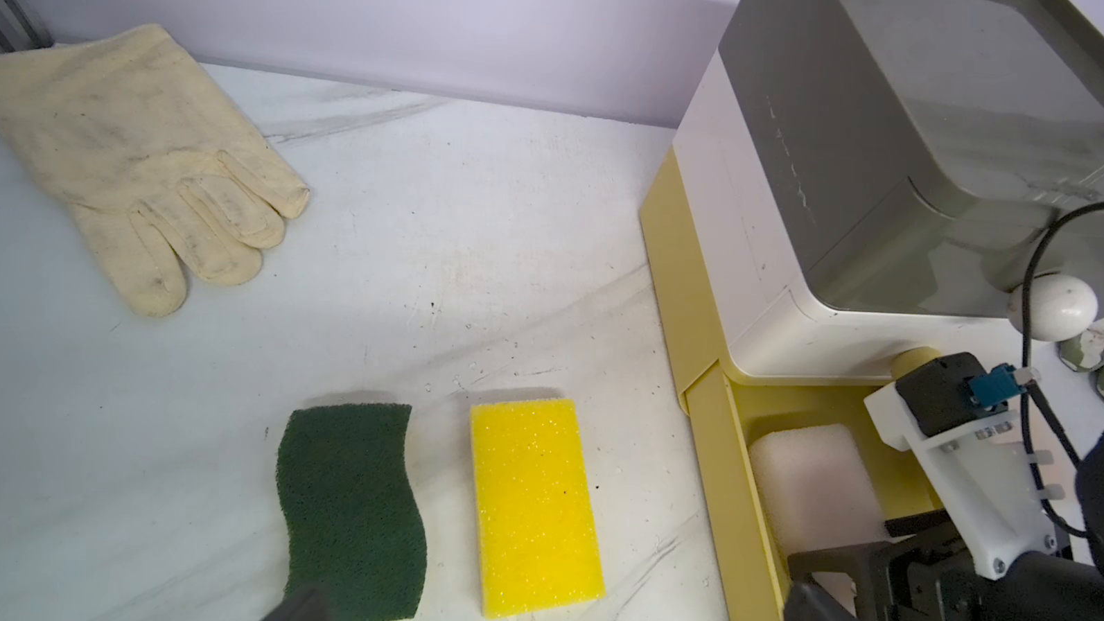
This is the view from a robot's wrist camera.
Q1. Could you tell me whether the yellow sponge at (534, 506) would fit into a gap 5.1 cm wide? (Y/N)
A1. N

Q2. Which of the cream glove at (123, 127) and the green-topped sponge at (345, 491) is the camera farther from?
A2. the cream glove

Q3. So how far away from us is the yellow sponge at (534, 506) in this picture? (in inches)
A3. It's roughly 11.0 in from the lens.

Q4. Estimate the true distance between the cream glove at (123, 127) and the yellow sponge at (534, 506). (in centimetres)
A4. Estimated: 39.5 cm.

